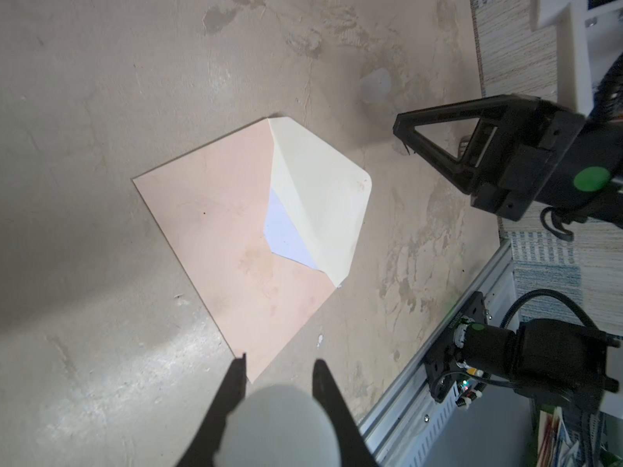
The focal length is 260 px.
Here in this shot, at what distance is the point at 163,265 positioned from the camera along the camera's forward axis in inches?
6.23

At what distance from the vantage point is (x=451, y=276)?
1.447 feet

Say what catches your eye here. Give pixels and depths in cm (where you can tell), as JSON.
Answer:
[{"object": "letter", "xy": [282, 230], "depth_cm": 21.9}, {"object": "white tube", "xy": [276, 424]}]

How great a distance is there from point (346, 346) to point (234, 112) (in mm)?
232

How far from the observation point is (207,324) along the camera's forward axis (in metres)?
0.178

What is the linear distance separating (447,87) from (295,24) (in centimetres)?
30.8

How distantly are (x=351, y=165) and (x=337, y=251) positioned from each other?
0.086 metres

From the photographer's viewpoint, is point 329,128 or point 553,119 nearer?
point 553,119

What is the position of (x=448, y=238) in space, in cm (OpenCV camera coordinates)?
(20.8, 0.6, 43.6)

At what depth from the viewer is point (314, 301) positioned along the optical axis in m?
0.244

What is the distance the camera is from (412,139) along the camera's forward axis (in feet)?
0.786

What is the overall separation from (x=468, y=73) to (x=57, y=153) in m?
0.593

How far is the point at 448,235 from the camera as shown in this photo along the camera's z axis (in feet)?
1.430

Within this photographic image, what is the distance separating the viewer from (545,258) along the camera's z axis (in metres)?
0.612

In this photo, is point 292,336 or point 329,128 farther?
point 329,128

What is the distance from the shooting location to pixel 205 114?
0.175 metres

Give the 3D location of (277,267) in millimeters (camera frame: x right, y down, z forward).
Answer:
(-30, 26, 216)

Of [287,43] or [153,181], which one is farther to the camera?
[287,43]
